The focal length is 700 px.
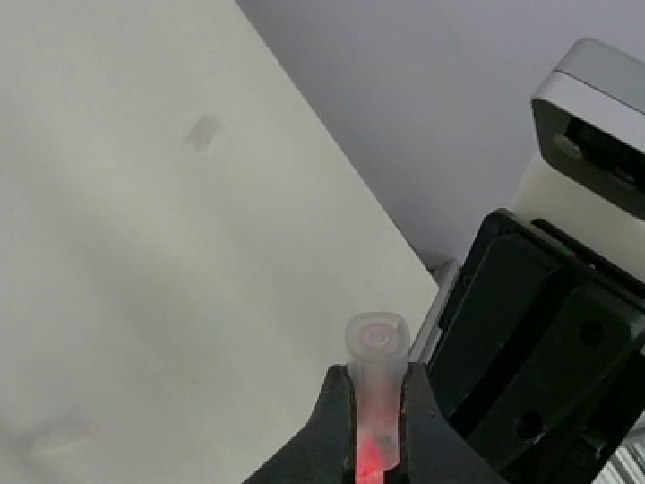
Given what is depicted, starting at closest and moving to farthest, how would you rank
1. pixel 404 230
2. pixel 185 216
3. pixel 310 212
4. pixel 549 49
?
1. pixel 185 216
2. pixel 310 212
3. pixel 549 49
4. pixel 404 230

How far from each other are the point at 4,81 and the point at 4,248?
116 mm

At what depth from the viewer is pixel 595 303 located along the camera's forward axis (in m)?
0.191

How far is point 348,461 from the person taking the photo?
0.308 feet

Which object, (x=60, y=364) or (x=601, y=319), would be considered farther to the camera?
(x=60, y=364)

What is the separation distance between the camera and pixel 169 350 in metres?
0.446

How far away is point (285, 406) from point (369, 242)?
239 millimetres

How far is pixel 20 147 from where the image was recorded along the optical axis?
0.437 meters

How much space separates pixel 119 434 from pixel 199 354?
0.281 feet

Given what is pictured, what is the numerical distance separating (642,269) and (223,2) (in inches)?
22.71

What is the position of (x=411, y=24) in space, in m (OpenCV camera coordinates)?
(0.092, -0.223, 0.732)

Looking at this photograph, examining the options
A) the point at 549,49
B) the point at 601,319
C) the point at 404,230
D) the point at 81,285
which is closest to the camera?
the point at 601,319

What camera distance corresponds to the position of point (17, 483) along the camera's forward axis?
1.116 feet

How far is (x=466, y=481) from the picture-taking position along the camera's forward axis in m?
0.083

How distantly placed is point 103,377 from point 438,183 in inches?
19.24

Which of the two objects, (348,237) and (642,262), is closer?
(642,262)

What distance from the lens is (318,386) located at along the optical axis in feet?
1.761

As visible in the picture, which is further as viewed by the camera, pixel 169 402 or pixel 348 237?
pixel 348 237

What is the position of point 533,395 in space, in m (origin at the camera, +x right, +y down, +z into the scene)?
(0.062, 0.045, 0.200)

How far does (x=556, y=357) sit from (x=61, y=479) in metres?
0.268

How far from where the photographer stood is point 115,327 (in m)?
0.425

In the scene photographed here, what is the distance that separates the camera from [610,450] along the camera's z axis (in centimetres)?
22.5

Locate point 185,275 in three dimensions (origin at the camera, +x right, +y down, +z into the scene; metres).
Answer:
(-0.092, 0.023, 0.487)
